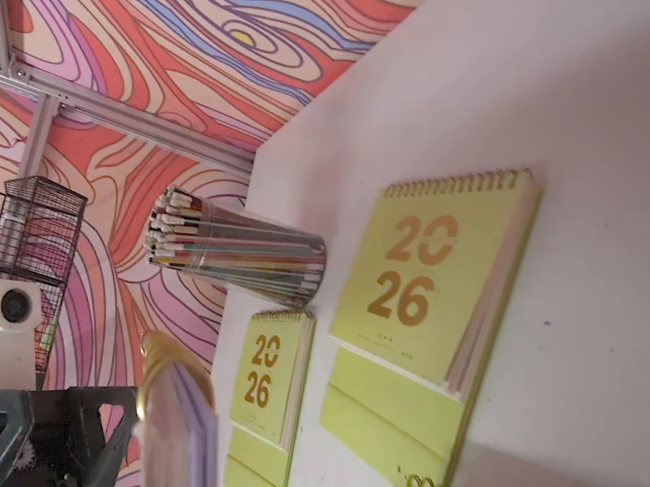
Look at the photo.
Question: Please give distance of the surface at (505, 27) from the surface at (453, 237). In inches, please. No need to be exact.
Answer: 6 inches

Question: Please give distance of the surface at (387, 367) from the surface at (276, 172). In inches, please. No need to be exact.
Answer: 16 inches

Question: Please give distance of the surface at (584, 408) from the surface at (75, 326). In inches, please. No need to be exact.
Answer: 27 inches

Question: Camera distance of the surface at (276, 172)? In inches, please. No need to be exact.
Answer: 29 inches

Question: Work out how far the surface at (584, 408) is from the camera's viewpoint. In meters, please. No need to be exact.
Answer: 0.28 meters

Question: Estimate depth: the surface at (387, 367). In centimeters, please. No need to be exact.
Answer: 40 centimeters

